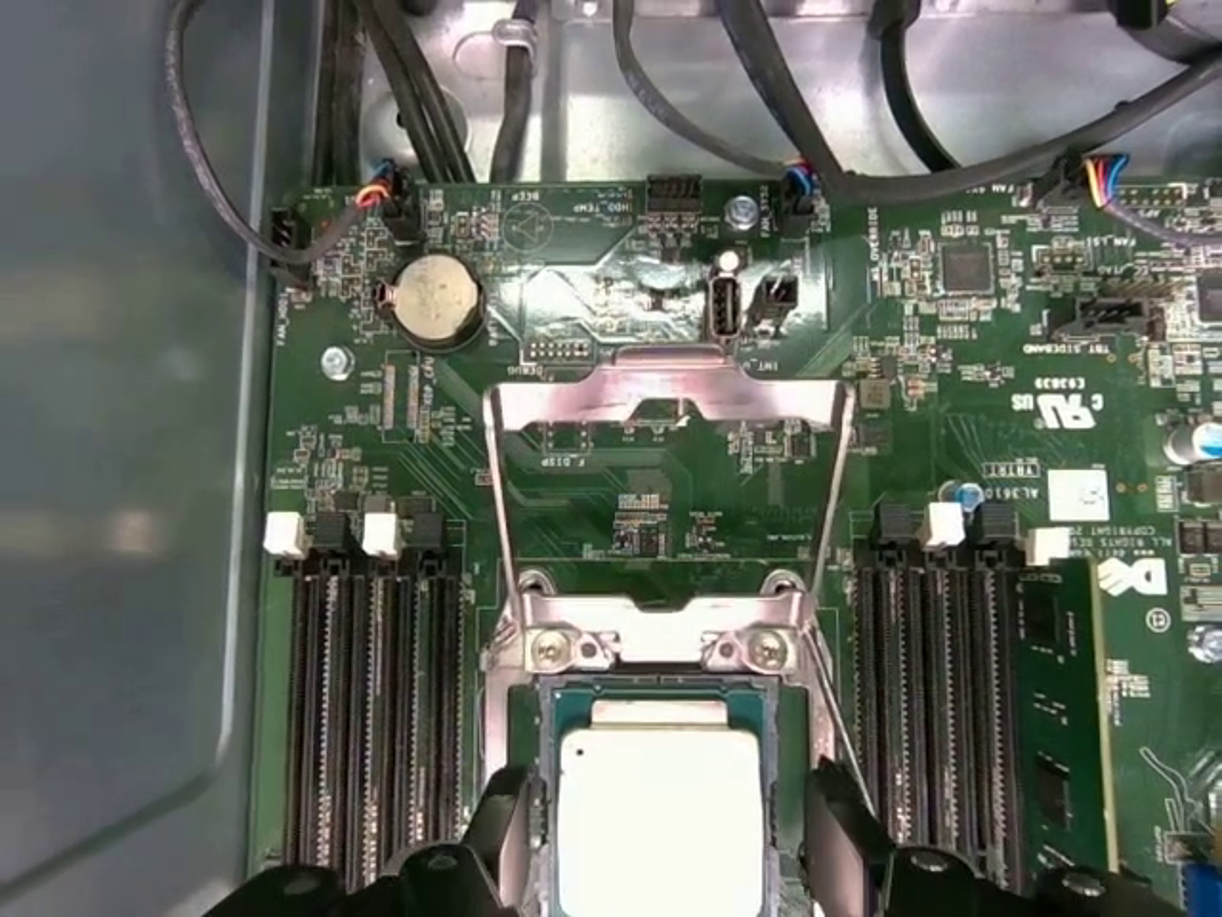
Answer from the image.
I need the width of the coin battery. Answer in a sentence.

The coin battery has a width of 2.4 centimetres.

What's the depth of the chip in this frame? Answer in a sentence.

The distance between the camera and the chip comes out to 15.5 centimetres.

